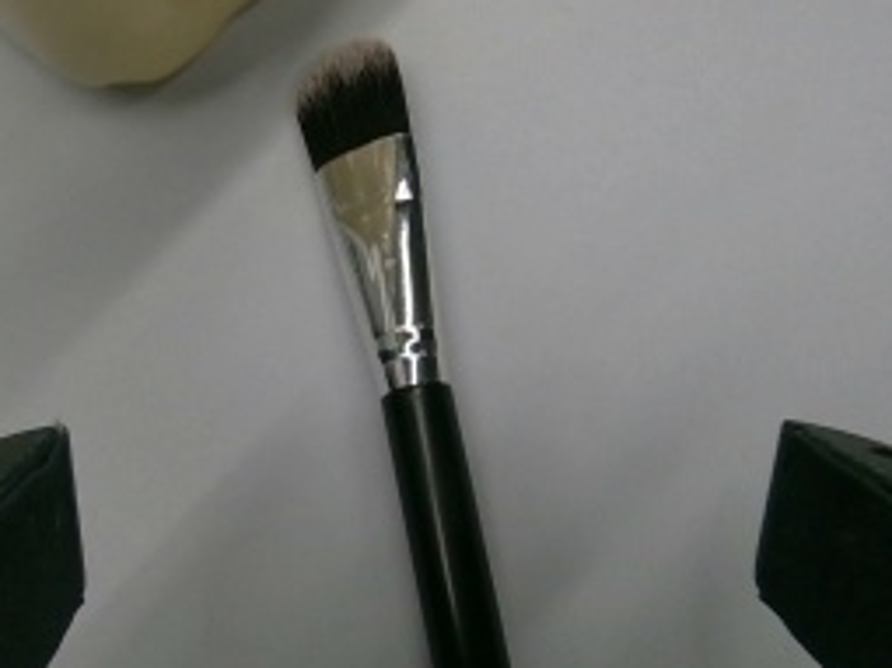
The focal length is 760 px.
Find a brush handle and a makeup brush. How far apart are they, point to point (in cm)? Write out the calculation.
Brush handle: at (452, 568), depth ~ 11.8 cm
Makeup brush: at (355, 103), depth ~ 13.7 cm
Difference in the image plane ~ 8.2 cm
Depth difference = 13.7 - 11.8 = 1.9 cm
Straight-line distance = sqrt(difference in the image plane**2 + depth difference**2) = sqrt(8.2**2 + 1.9**2) = 8.4 cm
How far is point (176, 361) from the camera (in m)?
0.14
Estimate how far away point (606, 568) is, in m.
0.12
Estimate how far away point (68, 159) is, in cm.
14.9
